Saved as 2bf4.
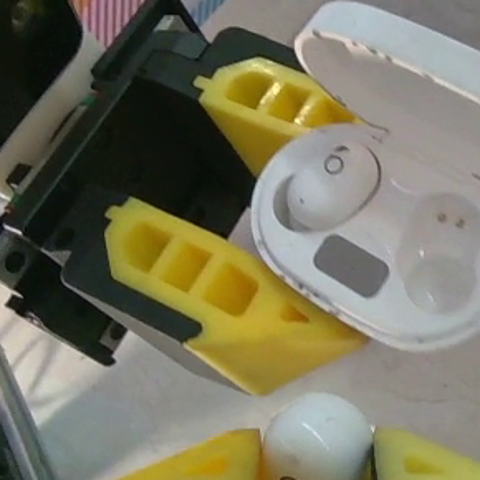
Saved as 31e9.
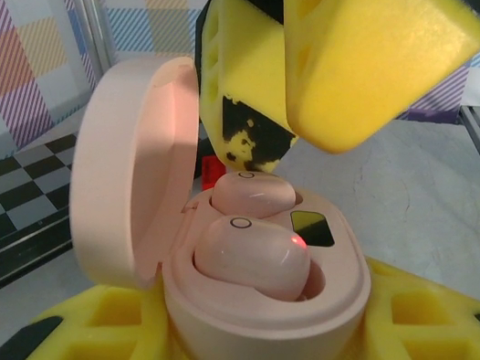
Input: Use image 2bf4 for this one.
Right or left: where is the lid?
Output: Right.
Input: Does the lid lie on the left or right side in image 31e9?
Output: Left.
